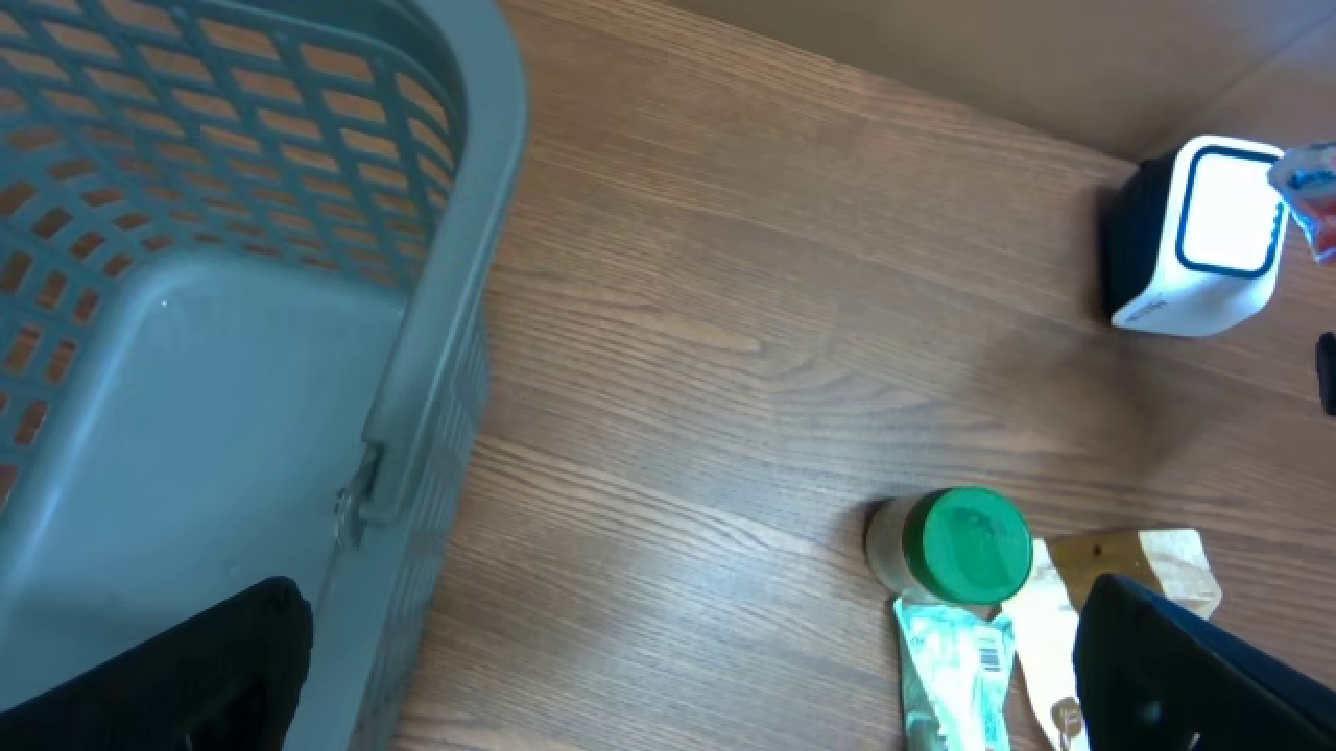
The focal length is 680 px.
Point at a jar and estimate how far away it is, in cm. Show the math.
Position in the image: (948, 543)
Endpoints: (867, 546), (1032, 546)
Apparent size = 1032 - 867 = 165 px
True size ≈ 9.6 cm
Distance = focal length * true size / apparent size = 680 * 9.6 / 165 = 39.6 cm
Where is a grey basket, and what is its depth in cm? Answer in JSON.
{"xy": [341, 92], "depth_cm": 26.6}
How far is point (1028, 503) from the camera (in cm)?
47.4
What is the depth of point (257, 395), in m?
0.410
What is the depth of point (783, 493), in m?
0.457
